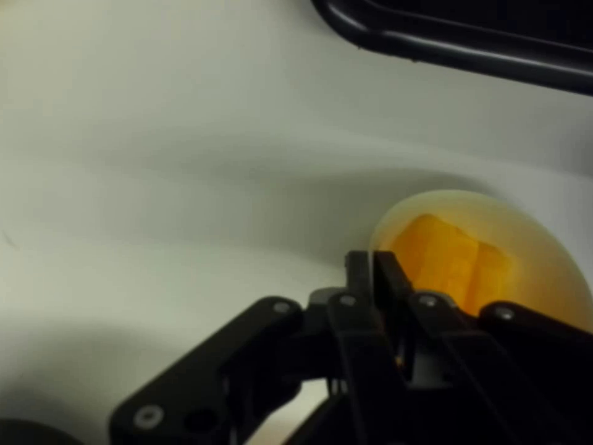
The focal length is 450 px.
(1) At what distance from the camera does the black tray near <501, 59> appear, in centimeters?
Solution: 16.5
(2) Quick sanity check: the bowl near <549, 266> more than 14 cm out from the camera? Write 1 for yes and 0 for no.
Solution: 1
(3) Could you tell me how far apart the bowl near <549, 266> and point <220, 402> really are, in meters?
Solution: 0.151
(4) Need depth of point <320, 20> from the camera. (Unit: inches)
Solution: 7.4
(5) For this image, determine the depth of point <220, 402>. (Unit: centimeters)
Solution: 9.2
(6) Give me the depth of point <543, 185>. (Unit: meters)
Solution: 0.199
